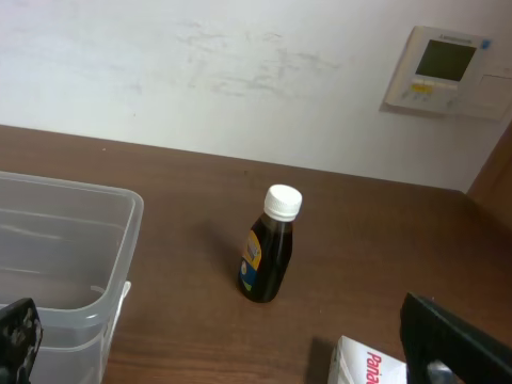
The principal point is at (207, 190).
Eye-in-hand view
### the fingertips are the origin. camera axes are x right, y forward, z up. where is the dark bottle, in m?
[0.054, 0.218, -0.029]

